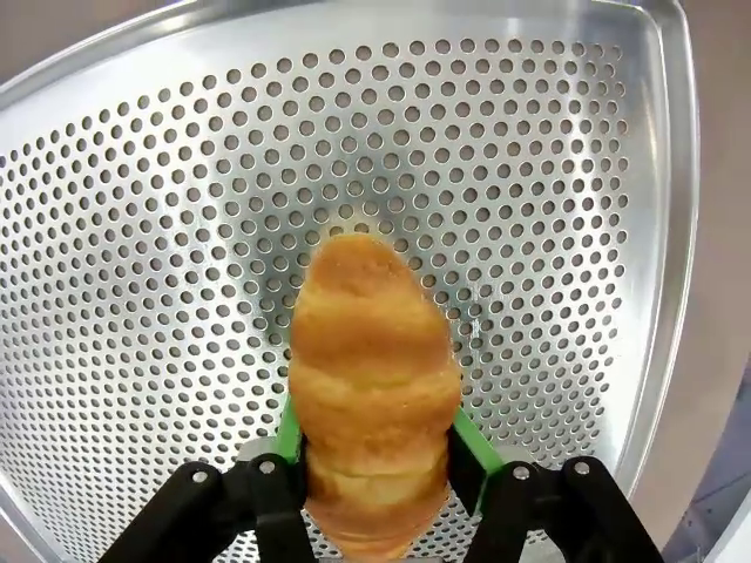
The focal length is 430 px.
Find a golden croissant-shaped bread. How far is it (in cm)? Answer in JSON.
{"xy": [373, 370], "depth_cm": 10.6}
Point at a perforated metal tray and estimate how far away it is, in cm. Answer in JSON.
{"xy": [509, 140], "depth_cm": 12.8}
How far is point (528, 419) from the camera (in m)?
0.17
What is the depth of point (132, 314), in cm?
14.3
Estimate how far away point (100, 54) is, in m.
0.10
